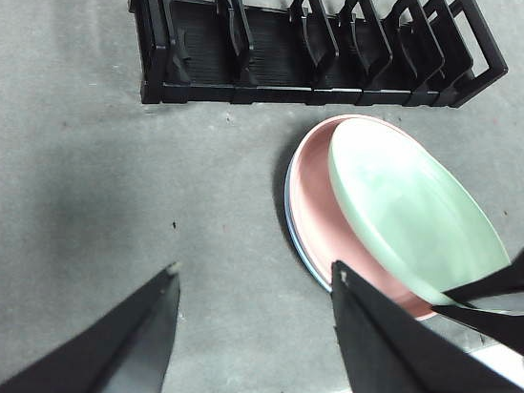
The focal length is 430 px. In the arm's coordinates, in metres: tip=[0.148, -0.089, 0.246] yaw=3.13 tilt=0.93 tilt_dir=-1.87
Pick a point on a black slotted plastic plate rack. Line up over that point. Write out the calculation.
Black slotted plastic plate rack: pixel (311, 42)
Going straight down, the gripper lands at: (147, 363)
Gap right in the image ≈ 0.130 m
Gap up in the image ≈ 0.314 m
Image right, in the arm's axes = (cos(yaw), sin(yaw)) = (cos(3.13), sin(3.13)) = (-1.000, 0.012)
Image up, in the arm's axes = (-sin(yaw), cos(yaw)) = (-0.012, -1.000)
Move = gap right × image right + gap up × image up = 0.130 × (-1.000, 0.012) + 0.314 × (-0.012, -1.000) = (-0.134, -0.312) m
Goal = tip + move = (0.148, -0.089) + (-0.134, -0.312) = (0.014, -0.401) m
Length of the move = √((-0.134)² + (-0.312)²) = 0.340 m
Lined up already (within 0.02 m)? 0.340 ≥ 0.02, so no
